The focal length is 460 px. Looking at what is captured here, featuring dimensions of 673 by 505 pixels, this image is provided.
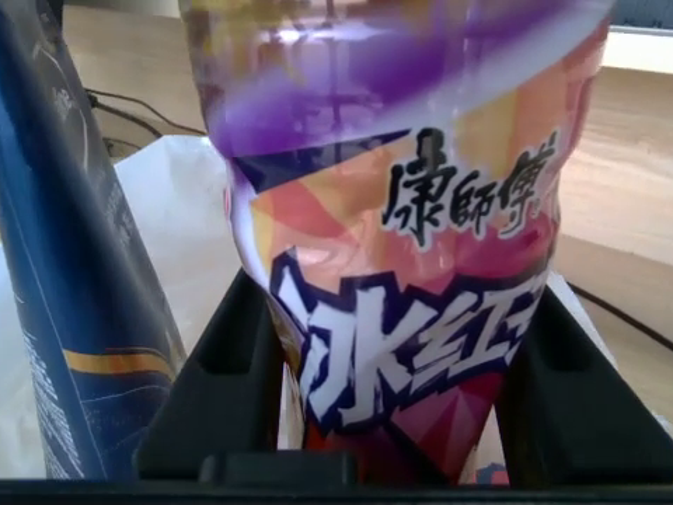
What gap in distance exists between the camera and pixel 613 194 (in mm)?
382

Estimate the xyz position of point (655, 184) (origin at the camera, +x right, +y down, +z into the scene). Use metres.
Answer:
(0.254, -0.054, 0.355)

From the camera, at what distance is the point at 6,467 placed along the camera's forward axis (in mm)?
188

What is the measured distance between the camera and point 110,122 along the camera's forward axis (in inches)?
21.53

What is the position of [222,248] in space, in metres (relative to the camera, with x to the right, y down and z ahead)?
(-0.078, -0.002, 0.317)

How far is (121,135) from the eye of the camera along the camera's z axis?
0.52 m

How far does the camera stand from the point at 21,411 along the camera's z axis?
207 millimetres

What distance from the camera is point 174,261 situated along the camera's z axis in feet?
1.01

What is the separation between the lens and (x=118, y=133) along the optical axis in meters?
0.52

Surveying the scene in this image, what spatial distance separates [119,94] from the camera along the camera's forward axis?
62.5 centimetres

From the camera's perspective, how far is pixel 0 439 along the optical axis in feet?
0.64
